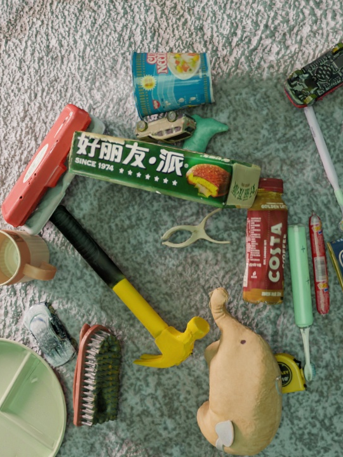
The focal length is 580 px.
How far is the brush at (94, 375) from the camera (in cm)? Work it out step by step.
Opposite edges: (99, 324), (95, 424)
True size across the view ~ 14.8 cm
Size in pixels = sqrt((99 - 95)**2 + (424 - 324)**2) = 100 px
Distance = focal length * true size / size in pixels = 580 * 14.8 / 100 = 85.8 cm
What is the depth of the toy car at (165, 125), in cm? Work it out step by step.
Opposite edges: (137, 138), (194, 120)
True size across the view ~ 8.7 cm
Size in pixels = sqrt((194 - 137)**2 + (138 - 120)**2) = 60 px
Distance = focal length * true size / size in pixels = 580 * 8.7 / 60 = 84.1 cm
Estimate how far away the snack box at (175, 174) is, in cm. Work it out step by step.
Opposite edges: (70, 148), (256, 189)
True size across the view ~ 26.0 cm
Size in pixels = sqrt((256 - 70)**2 + (189 - 148)**2) = 190 px
Distance = focal length * true size / size in pixels = 580 * 26.0 / 190 = 79.4 cm
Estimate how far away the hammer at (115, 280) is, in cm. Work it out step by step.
Opposite edges: (51, 215), (201, 337)
True size across the view ~ 28.6 cm
Size in pixels = sqrt((201 - 51)**2 + (337 - 215)**2) = 193 px
Distance = focal length * true size / size in pixels = 580 * 28.6 / 193 = 85.9 cm
